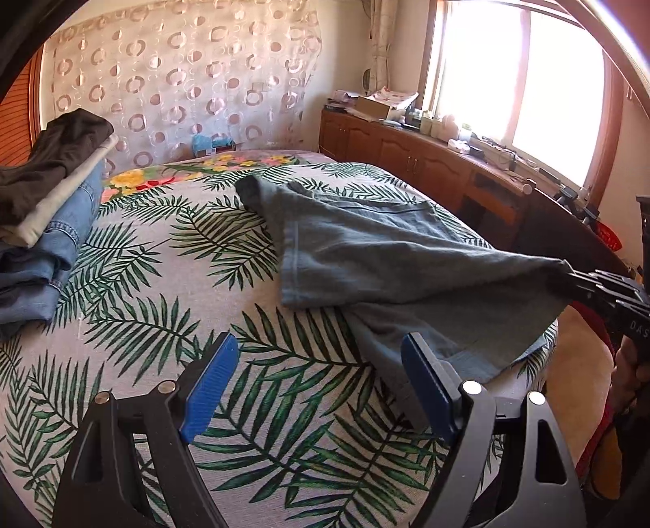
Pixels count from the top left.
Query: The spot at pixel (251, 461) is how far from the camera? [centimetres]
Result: 10.1 cm, roughly.
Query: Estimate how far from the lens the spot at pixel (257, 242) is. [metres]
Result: Roughly 0.239 m from the viewpoint.
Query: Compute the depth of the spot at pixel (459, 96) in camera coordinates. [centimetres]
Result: Depth: 127.0 cm.
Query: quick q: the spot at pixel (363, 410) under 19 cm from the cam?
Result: Yep.
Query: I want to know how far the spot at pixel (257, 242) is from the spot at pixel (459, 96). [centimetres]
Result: My estimate is 195.1 cm.
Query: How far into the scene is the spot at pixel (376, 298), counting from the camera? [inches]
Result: Roughly 6.9 in.
